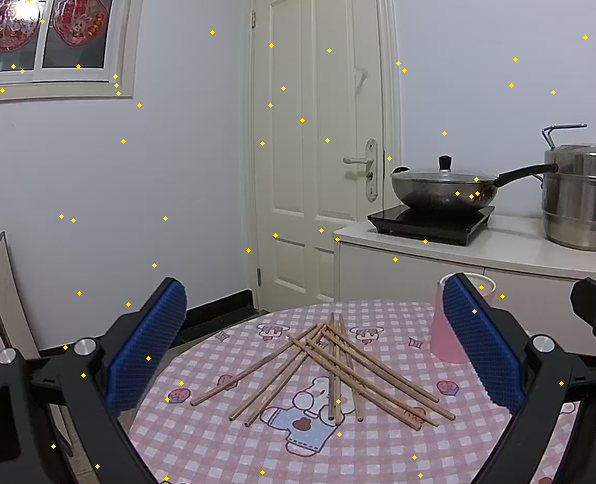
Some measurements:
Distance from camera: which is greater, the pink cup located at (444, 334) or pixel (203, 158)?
pixel (203, 158)
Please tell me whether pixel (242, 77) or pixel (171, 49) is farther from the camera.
pixel (242, 77)
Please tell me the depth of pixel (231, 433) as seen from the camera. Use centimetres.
29
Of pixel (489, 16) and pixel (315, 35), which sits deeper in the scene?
pixel (315, 35)
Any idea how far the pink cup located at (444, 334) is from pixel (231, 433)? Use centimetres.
29
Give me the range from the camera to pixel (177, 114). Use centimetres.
148
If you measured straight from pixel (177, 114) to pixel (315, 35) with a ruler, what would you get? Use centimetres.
80
